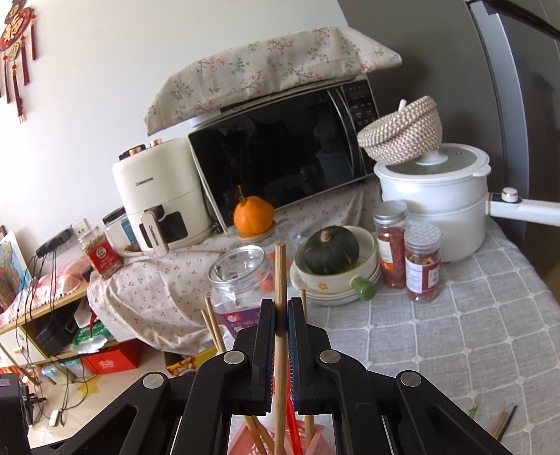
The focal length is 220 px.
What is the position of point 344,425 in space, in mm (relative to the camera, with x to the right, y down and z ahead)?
(16, 48, 51)

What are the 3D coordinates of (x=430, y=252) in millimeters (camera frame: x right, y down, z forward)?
(218, 26, 333)

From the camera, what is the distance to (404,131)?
38.5 centimetres

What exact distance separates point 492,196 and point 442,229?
0.14 m

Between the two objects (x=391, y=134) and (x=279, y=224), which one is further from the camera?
(x=279, y=224)

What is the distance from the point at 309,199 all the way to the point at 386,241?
1.028 ft

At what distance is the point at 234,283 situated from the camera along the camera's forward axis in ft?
1.09

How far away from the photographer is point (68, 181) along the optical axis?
2.523 ft

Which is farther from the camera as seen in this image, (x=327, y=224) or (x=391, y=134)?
(x=327, y=224)

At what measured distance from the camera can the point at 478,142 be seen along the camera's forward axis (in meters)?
0.46

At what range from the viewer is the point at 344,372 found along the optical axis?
0.07 m

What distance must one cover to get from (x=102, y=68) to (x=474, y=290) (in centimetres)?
127.6

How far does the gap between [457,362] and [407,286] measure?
0.16 m

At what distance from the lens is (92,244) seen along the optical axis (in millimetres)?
621

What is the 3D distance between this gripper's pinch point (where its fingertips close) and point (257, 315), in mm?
233

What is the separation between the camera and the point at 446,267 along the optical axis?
0.42 metres

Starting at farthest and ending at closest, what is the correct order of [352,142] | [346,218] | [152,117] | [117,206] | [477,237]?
[117,206], [346,218], [352,142], [152,117], [477,237]

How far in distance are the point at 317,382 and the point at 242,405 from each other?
24 mm

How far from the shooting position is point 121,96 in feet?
2.33

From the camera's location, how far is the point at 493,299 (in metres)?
0.31

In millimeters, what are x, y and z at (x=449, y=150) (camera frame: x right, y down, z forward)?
(353, -178, 438)

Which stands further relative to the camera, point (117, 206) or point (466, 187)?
point (117, 206)

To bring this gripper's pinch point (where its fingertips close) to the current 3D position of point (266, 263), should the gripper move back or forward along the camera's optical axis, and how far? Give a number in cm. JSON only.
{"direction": "forward", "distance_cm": 22.4}

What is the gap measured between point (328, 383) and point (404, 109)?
1.432 feet

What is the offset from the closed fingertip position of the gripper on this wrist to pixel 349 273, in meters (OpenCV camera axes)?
(0.110, 0.025, 0.277)

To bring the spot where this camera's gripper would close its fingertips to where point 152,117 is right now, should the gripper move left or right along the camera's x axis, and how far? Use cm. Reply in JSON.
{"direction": "left", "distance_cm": 26.4}

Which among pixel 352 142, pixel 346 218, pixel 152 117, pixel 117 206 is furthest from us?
pixel 117 206
